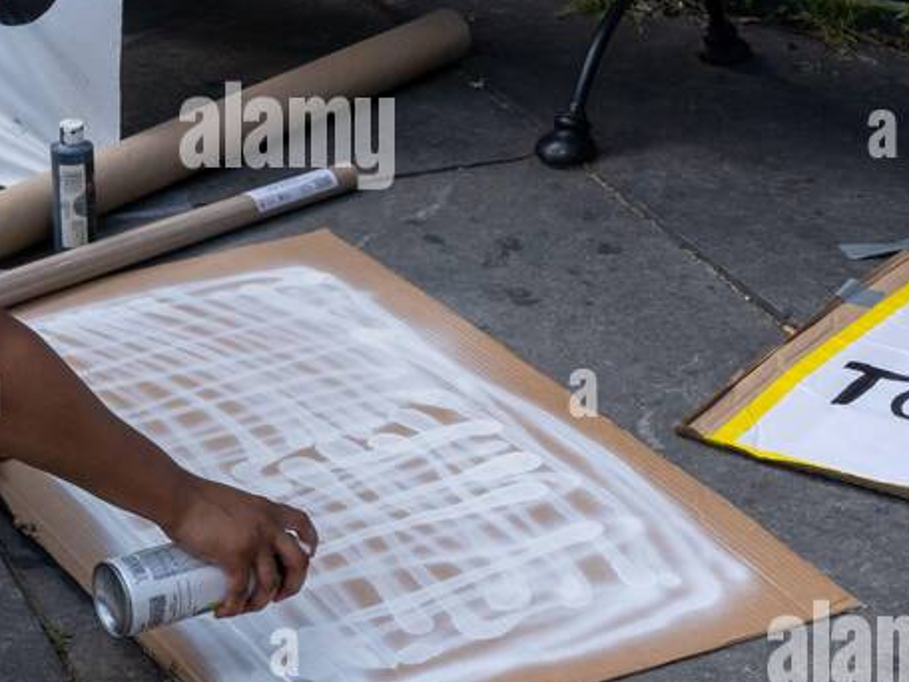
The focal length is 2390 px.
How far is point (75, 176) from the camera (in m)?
3.891
